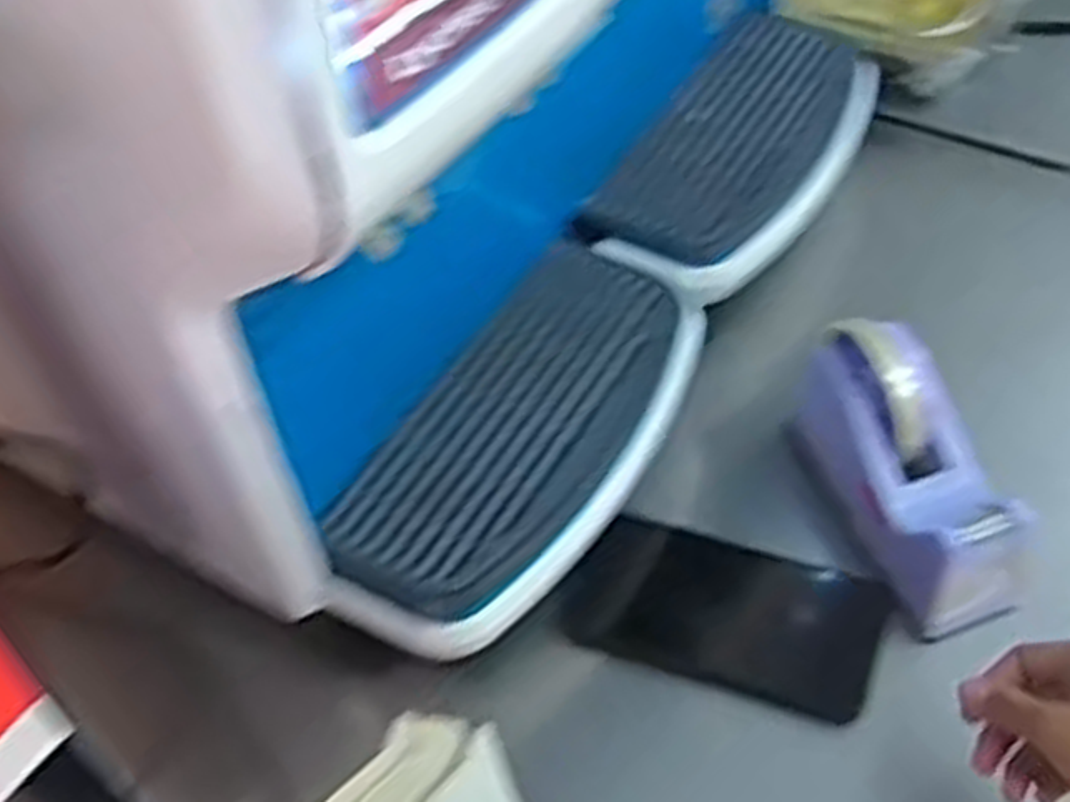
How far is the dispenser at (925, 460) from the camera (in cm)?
71.1
